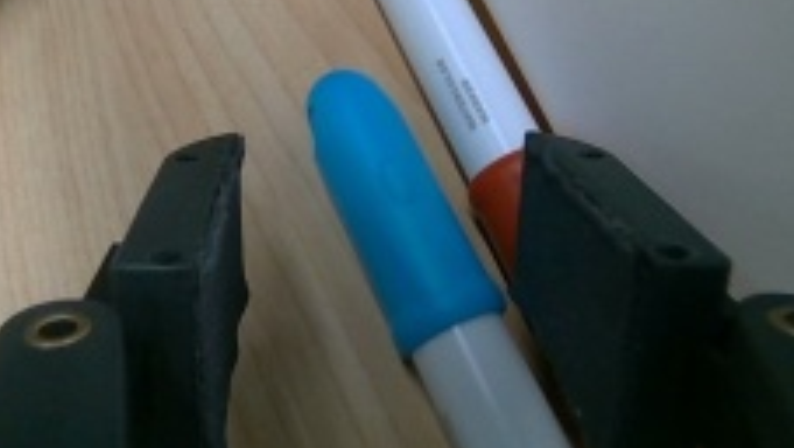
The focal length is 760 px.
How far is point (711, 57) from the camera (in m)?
0.096
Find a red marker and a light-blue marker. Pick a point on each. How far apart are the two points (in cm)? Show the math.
Red marker: pixel (414, 12), depth ≈ 14.1 cm
Light-blue marker: pixel (397, 211), depth ≈ 11.5 cm
Difference across the image ≈ 3.5 cm
Depth difference = 14.1 − 11.5 = 2.6 cm
Distance = √(difference across the image² + depth difference²) = √(3.5² + 2.6²) = 4.4 cm
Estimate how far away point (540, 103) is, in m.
0.135
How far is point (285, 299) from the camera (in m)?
0.120
